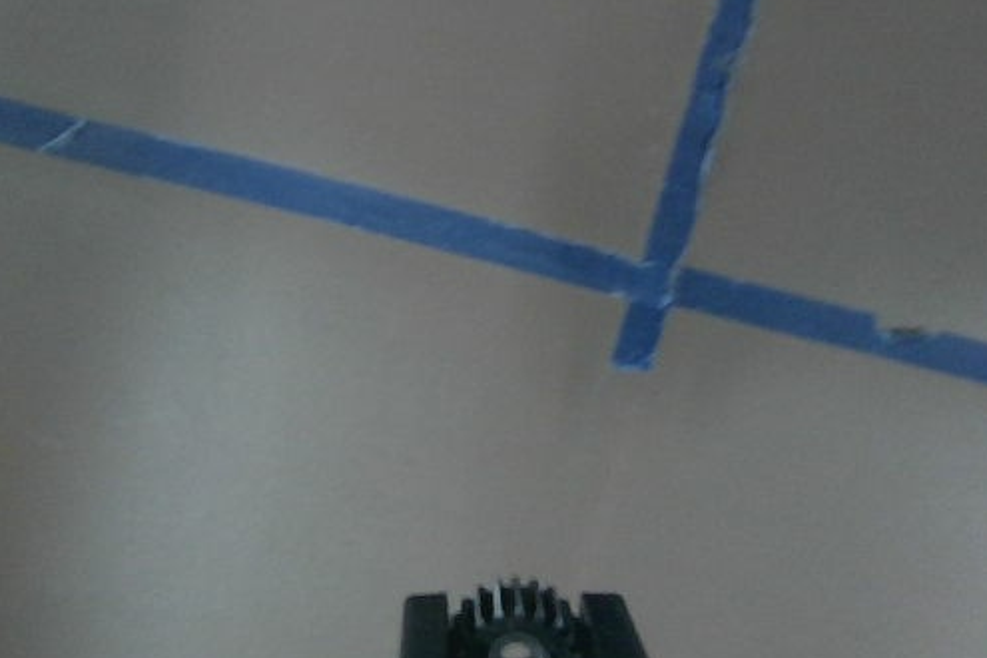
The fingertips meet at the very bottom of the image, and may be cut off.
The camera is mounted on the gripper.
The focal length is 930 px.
Input: What distance is the small black toothed bearing gear from the camera at?
(A) 74 millimeters (B) 18 millimeters (C) 147 millimeters (D) 37 millimeters
Output: (C)
Input: Please report the up or down distance, in the wrist camera image, between the gripper's pointing line and the small black toothed bearing gear. (in millimeters) A rough figure will do.
Output: up: 9 millimeters
